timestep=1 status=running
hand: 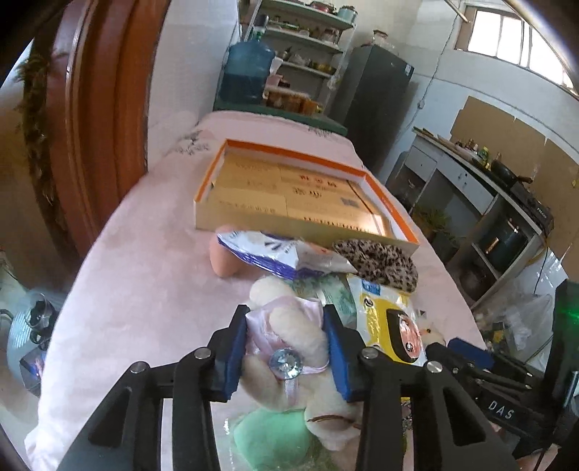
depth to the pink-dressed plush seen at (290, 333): 4 inches.
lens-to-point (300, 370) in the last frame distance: 4 inches.
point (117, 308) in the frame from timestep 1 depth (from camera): 5 inches.
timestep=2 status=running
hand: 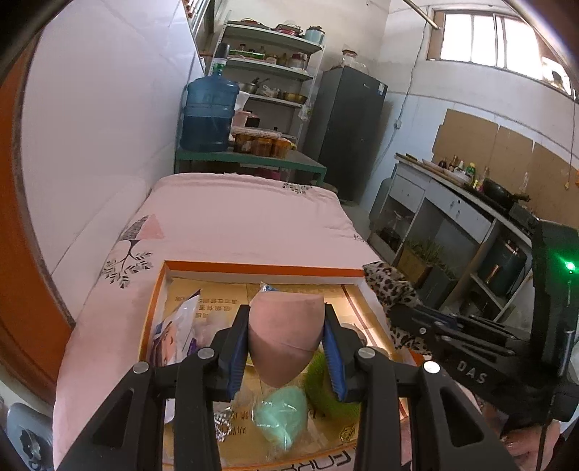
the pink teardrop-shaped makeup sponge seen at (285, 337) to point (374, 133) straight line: 99 inches.
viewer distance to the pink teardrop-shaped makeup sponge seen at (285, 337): 4 inches.
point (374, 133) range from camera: 79 inches.
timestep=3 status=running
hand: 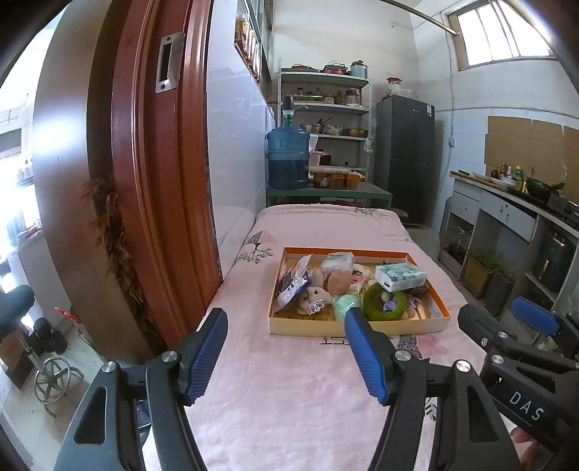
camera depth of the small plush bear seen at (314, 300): 13 inches.
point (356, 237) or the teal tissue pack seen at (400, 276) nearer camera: The teal tissue pack seen at (400, 276).
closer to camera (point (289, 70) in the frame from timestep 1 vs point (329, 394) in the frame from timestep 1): Point (329, 394) in the frame from timestep 1.
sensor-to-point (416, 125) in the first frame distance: 71 inches.
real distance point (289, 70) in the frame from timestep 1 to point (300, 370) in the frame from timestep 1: 103 inches.
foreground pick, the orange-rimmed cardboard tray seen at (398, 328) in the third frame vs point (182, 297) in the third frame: The orange-rimmed cardboard tray seen at (398, 328) in the third frame.
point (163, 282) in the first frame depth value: 7 inches.
